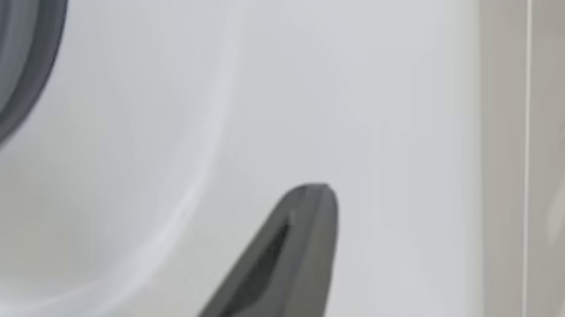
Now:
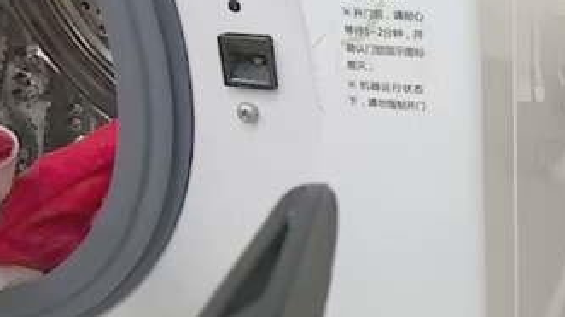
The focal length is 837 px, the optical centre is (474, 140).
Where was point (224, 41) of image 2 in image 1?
out of view
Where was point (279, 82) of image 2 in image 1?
out of view
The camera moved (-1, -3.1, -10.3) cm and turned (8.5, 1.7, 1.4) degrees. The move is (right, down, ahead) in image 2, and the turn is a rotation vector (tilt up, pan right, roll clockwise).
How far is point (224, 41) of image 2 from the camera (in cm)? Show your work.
Same point in image 1: out of view, so can't triangulate
Depth ~ 31.9 cm
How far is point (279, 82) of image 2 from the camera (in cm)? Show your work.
Same point in image 1: out of view, so can't triangulate
Depth ~ 32.3 cm
